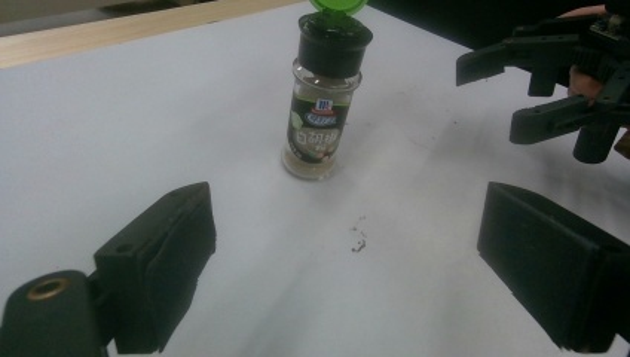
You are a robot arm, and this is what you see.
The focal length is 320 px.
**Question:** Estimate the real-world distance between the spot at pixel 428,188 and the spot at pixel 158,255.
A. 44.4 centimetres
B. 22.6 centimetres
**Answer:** B

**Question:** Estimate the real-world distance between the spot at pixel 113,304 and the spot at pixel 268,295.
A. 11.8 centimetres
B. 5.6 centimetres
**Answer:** A

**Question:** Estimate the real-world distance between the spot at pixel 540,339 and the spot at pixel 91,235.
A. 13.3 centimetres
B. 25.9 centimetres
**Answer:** B

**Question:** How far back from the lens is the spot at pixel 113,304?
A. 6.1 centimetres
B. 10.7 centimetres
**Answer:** A

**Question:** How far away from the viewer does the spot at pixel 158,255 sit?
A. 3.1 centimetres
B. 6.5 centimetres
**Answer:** B

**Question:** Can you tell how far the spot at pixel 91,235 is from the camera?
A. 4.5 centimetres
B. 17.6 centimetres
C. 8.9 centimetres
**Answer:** B

